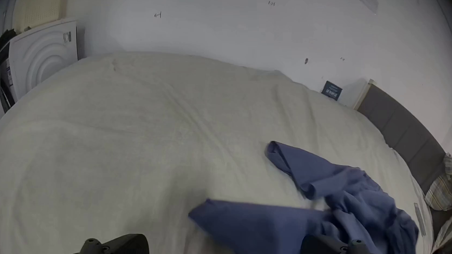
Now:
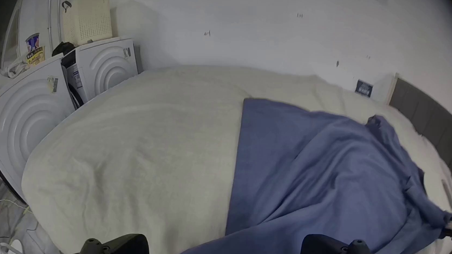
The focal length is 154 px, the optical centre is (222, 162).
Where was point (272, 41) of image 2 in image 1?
[233, 28]
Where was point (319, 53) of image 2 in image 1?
[287, 47]
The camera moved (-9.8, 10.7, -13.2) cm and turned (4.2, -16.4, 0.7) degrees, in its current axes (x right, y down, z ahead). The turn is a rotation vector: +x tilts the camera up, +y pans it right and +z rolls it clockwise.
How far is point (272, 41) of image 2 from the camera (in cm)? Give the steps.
In image 1: (233, 28)
Lens distortion: too large to triangulate
Estimated depth ≈ 82.1 cm
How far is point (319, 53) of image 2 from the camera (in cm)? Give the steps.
In image 1: (287, 47)
Lens distortion: too large to triangulate
Estimated depth ≈ 78.0 cm
